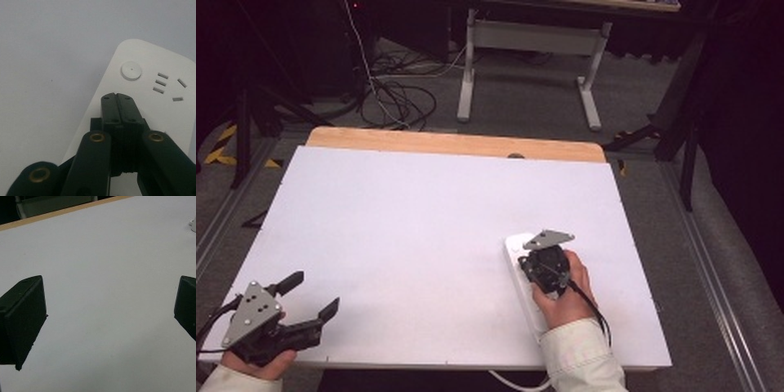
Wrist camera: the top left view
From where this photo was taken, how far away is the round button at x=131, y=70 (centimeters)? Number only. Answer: 12.4
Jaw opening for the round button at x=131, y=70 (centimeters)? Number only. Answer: 1.5
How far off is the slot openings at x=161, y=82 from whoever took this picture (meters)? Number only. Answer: 0.124
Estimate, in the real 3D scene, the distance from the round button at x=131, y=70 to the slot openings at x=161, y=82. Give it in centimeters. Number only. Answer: 2.3
